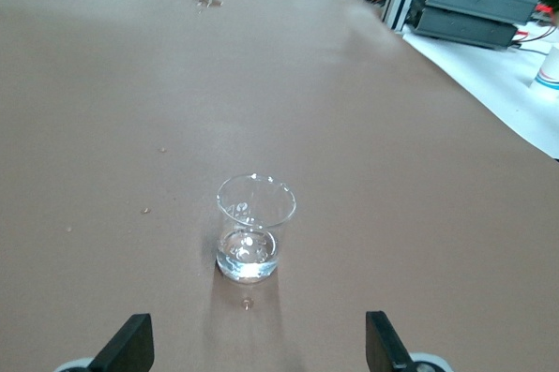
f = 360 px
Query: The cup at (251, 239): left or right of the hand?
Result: Should be left.
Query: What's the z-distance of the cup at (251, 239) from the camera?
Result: Close to 10.4 inches.
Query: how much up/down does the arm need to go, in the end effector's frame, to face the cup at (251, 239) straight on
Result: Just 0.3 inches up.
